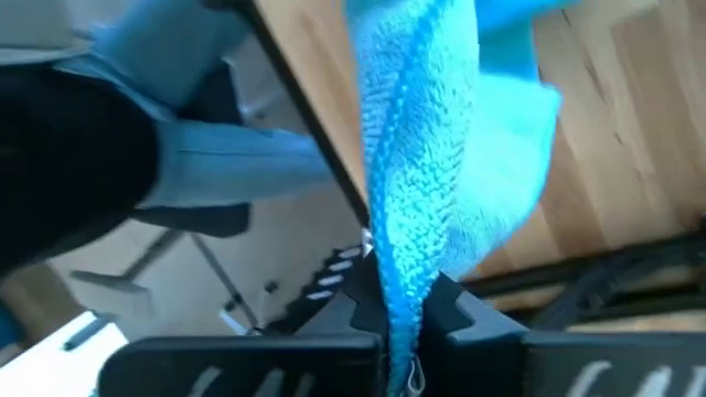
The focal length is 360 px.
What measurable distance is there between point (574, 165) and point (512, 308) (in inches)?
7.12

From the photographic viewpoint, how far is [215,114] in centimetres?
68.4

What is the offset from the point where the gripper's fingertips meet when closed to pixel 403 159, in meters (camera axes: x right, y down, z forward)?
(0.001, -0.028, -0.022)

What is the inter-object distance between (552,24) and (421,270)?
1.015 feet

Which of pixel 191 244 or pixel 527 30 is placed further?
pixel 191 244

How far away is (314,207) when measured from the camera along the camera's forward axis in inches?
57.71

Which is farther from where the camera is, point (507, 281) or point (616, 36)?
point (507, 281)

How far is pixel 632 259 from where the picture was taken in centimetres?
34.8

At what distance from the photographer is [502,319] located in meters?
0.063

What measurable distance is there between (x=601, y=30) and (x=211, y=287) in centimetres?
199.4

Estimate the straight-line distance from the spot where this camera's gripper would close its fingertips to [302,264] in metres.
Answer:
1.566

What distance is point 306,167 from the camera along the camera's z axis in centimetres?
70.4

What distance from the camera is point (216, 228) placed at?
74.8 centimetres

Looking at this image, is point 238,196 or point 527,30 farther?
point 238,196

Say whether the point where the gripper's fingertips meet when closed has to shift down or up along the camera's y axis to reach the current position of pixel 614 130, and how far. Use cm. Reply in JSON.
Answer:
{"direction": "up", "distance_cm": 8.0}

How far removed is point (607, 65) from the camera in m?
0.295

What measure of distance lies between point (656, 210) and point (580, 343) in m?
0.383

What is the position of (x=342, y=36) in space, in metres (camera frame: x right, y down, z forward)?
(-0.016, -0.168, 0.367)

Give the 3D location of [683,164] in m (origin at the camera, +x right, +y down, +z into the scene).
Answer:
(0.279, -0.030, 0.303)

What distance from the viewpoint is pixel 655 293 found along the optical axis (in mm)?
350

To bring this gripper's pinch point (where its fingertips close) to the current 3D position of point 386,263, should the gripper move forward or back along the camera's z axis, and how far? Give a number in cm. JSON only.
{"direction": "back", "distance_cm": 3.0}

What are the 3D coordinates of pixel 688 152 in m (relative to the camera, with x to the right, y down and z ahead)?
(0.279, -0.040, 0.298)

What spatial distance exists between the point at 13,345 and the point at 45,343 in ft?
0.571

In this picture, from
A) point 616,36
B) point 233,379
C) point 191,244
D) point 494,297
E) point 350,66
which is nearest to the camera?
point 233,379

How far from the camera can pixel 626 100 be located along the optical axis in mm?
300

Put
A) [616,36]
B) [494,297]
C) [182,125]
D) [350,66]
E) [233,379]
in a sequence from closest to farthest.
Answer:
[233,379], [616,36], [350,66], [494,297], [182,125]

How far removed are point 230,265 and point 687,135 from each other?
183.1 centimetres
